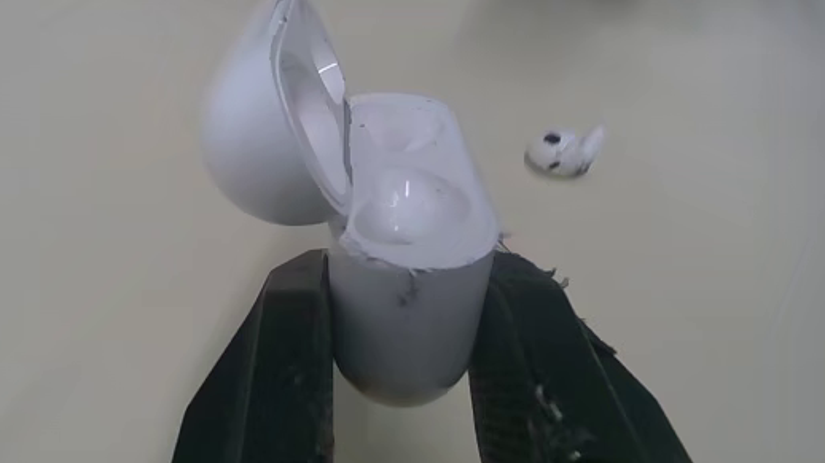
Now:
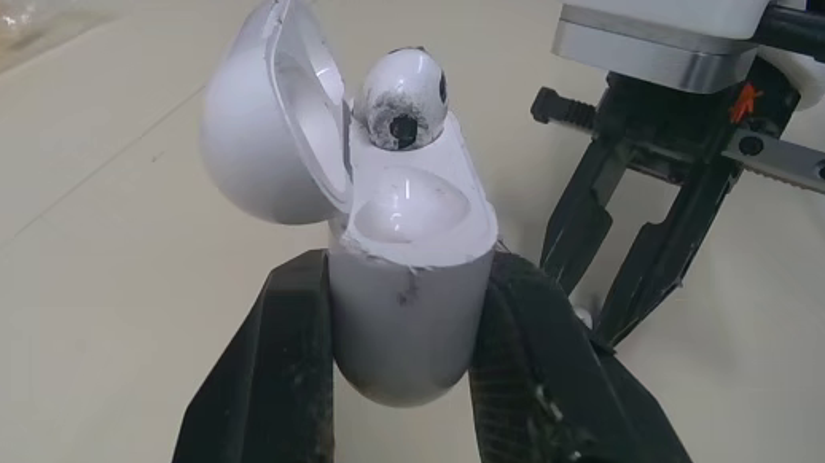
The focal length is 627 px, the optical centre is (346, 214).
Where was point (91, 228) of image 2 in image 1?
[70, 80]
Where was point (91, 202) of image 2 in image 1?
[72, 55]
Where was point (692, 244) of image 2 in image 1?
moved
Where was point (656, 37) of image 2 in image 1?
moved
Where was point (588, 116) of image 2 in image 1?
moved
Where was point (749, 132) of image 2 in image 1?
moved
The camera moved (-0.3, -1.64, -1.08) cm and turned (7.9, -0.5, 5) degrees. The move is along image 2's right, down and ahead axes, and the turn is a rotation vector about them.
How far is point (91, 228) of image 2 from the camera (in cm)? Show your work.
In image 1: (70, 80)
Lens distortion: small
Without the rotation = (70, 80) rotated by (-7.9, 0.5, -5) degrees = (74, 192)
Parallax in y = 192 - 228 = -36 px
Pixels from centre = 192 - 214 = -22 px
Depth = (focal length * move down - pixels from centre * move ahead) / parallax = (627 * (-1.64) - (-22) * (-1.08)) / (-36) = (-1028.28 - 23.76) / (-36) = -1052.04 / (-36) = 29.2 cm
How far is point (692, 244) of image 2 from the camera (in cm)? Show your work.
In image 1: it moved, so can't triangulate
Depth by eye: about 18.0 cm
